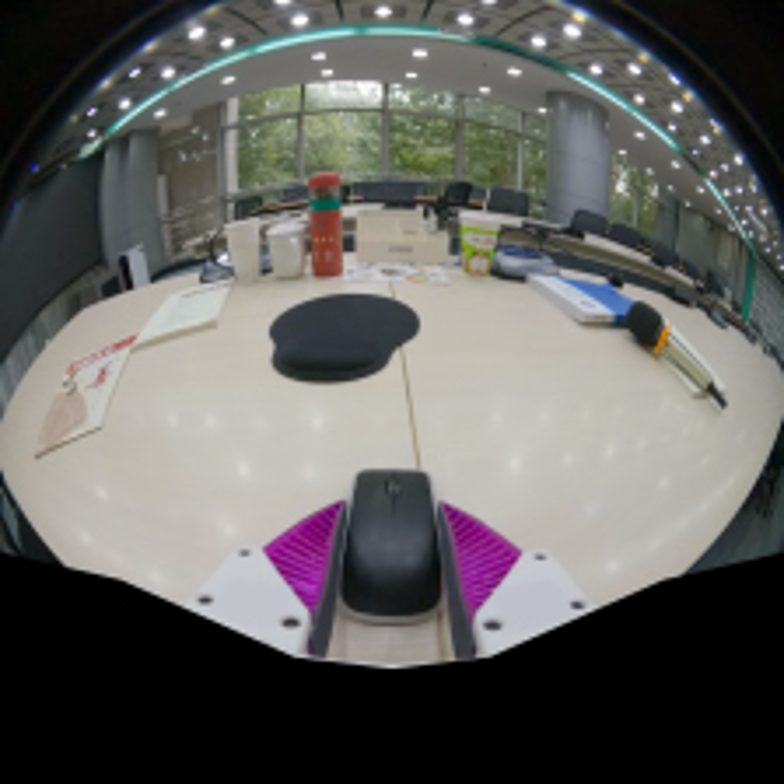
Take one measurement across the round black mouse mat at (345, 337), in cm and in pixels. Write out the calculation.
Physical size: about 18.6 cm
Edges: (271, 337), (411, 337)
Size in the image = 411 - 271 = 140 px
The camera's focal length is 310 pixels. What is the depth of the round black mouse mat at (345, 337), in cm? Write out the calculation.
Depth = focal length * physical size / size in the image = 310 * 18.6 / 140 = 41.2 cm
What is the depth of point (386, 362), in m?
0.34
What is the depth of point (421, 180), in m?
4.37
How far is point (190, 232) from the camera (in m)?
4.05
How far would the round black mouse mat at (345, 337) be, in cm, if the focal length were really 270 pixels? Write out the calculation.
Depth = focal length * physical size / size in the image = 270 * 18.6 / 140 = 35.9 cm
